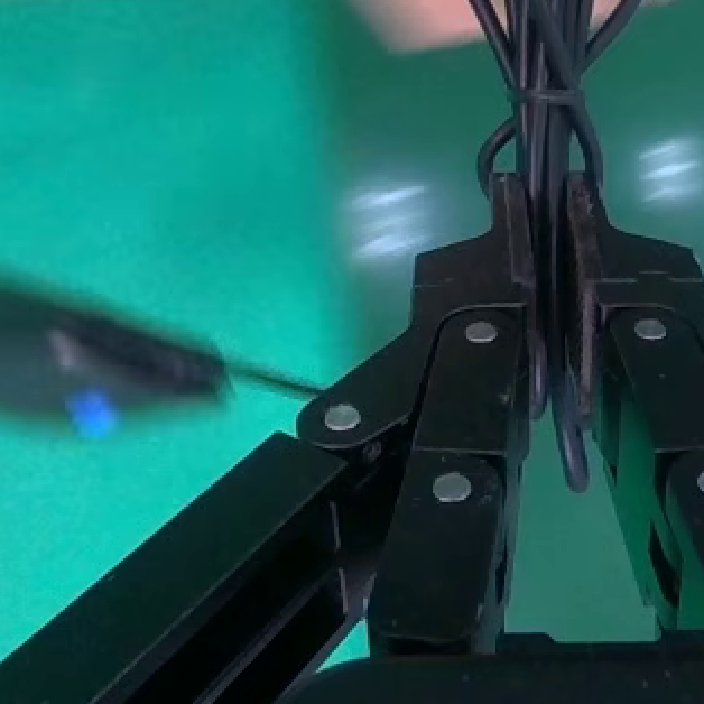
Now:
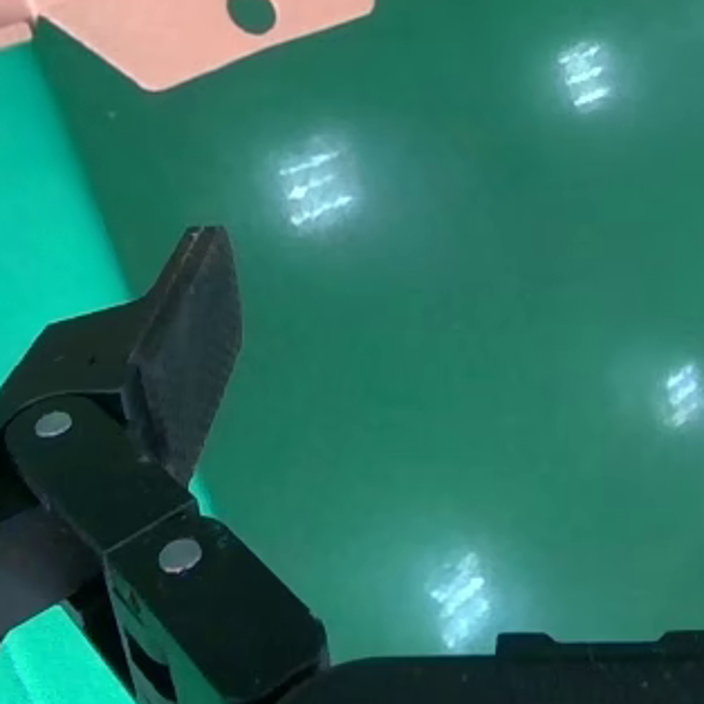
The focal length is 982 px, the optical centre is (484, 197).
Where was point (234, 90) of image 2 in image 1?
[458, 73]
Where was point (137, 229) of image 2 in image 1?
[353, 180]
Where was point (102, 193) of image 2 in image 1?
[331, 137]
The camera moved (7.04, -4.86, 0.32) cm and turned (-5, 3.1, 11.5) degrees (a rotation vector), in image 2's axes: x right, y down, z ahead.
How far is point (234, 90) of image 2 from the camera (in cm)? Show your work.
Match in image 1: (458, 73)
Lens distortion: small
Without the rotation = (458, 73) rotated by (5, -3.1, -11.5) degrees = (371, -2)
Parallax in x = 371 - 234 = 137 px
Pixels from centre = 371 - 484 = -113 px
Depth = (focal length * move right - pixels from centre * move ahead) / parallax = (982 * 7.04 - (-113) * 0.32) / 137 = (6913.28 - (-36.16)) / 137 = 6949.44 / 137 = 50.7 cm
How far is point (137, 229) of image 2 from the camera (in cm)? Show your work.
Match in image 1: (353, 180)
Lens distortion: small
Without the rotation = (353, 180) rotated by (5, -3.1, -11.5) degrees = (289, 126)
Parallax in x = 289 - 137 = 152 px
Pixels from centre = 289 - 484 = -195 px
Depth = (focal length * move right - pixels from centre * move ahead) / parallax = (982 * 7.04 - (-195) * 0.32) / 152 = (6913.28 - (-62.4)) / 152 = 6975.68 / 152 = 45.9 cm
